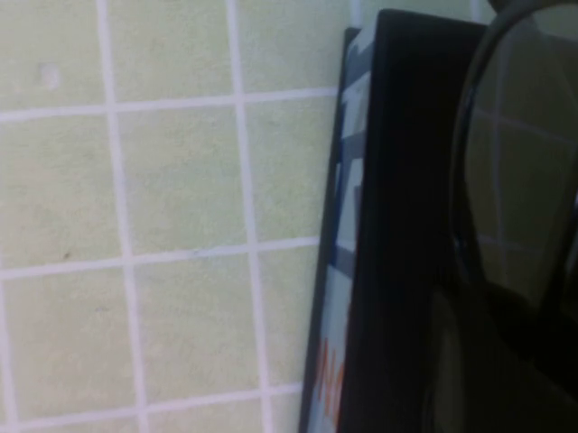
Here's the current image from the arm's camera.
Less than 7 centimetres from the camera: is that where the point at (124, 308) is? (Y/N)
N
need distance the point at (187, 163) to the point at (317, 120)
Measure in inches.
It comes to 1.7 inches.
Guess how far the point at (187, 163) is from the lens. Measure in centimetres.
I'd estimate 17.0 centimetres.
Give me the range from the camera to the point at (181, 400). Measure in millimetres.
About 174 millimetres.
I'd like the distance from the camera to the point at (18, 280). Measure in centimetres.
Estimated at 16.7 centimetres.
